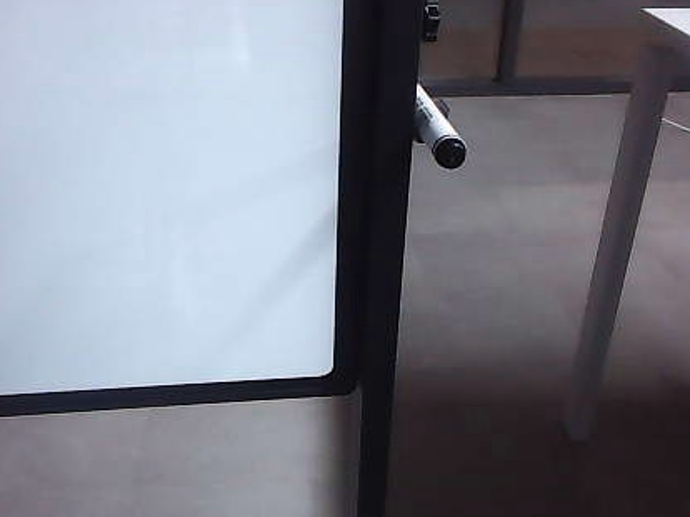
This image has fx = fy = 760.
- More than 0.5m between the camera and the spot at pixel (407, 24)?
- Nope
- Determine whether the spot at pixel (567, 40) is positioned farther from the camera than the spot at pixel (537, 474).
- Yep
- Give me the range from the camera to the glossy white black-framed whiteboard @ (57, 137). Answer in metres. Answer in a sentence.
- From where the picture was taken, the glossy white black-framed whiteboard @ (57, 137) is about 0.40m away.
